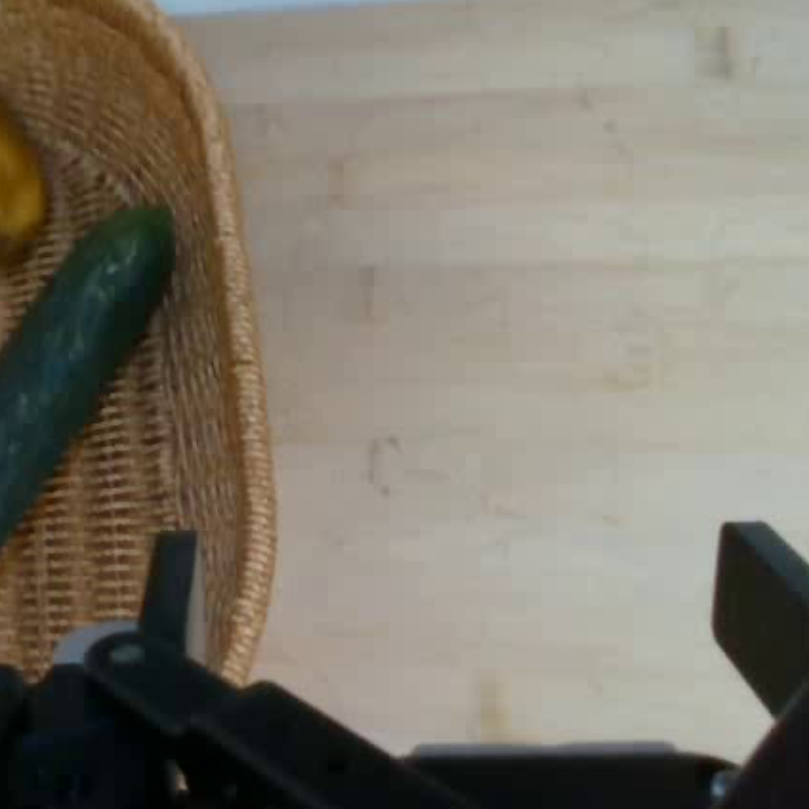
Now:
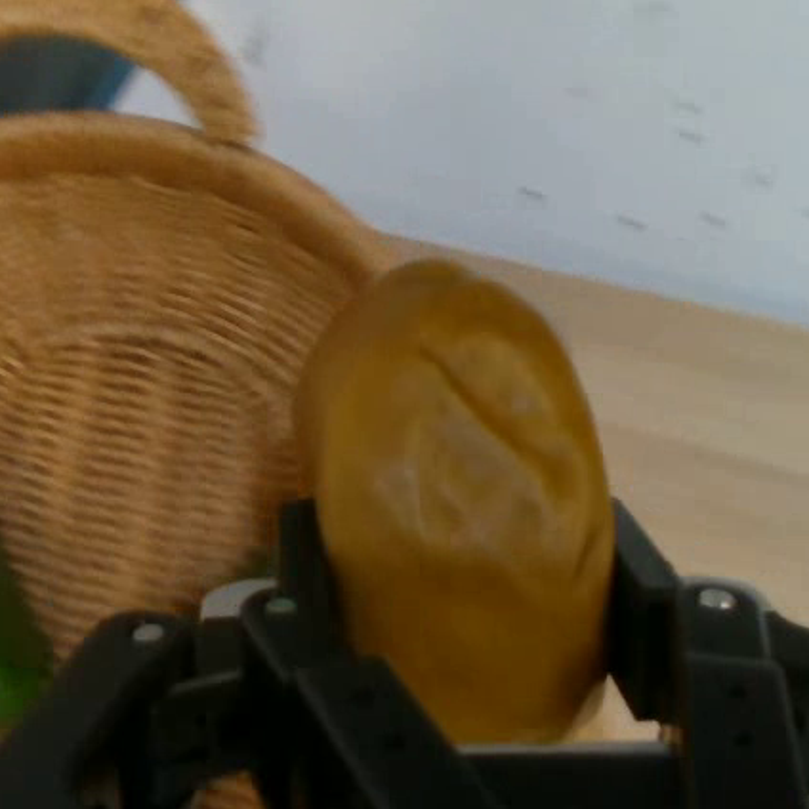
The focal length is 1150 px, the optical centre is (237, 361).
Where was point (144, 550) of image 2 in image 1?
[1, 281]
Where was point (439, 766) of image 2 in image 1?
on the gripper
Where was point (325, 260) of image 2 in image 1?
[71, 3]
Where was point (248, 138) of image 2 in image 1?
out of view
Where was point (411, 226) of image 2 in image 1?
hidden
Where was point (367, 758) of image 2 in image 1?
on the gripper
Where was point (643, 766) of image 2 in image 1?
on the gripper
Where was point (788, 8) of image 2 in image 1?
out of view
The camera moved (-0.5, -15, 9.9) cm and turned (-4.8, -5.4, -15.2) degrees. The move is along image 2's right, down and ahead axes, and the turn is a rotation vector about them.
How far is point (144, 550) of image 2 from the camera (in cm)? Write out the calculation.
Match in image 1: (1, 281)
Lens distortion: small
Corrected for the turn = (1, 281) rotated by (4.8, 5.4, 15.2) degrees = (151, 141)
Parallax in y = 141 − 550 = -409 px
Pixels from centre = 141 − 361 = -220 px
Depth = (focal length × move down − pixels from centre × move ahead) ÷ parallax = (1150 × (-15) − (-220) × 9.9) ÷ (-409) = (-17250 − (-2178)) ÷ (-409) = -15072 ÷ (-409) = 36.9 cm
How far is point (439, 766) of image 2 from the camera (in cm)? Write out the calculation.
Match in image 1: it moves with the camera, so can't triangulate
Depth by eye ≈ 9.8 cm
